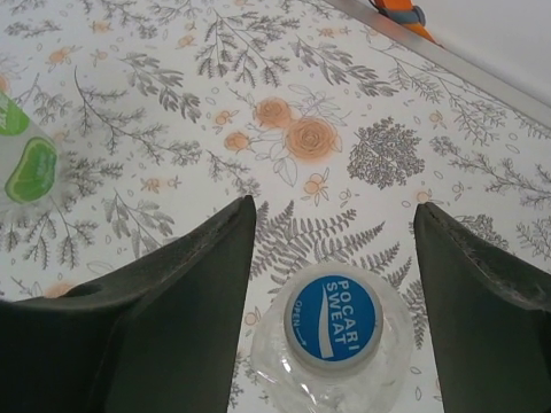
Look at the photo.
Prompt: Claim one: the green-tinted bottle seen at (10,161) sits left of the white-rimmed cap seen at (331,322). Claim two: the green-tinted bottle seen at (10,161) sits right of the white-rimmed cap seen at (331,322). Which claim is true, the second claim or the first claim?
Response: The first claim

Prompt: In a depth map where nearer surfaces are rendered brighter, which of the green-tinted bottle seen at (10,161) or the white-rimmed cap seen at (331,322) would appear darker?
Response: The green-tinted bottle

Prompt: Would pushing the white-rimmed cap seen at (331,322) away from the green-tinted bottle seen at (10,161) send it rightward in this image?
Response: Yes

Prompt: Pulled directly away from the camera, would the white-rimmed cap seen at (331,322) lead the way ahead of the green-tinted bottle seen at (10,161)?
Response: No

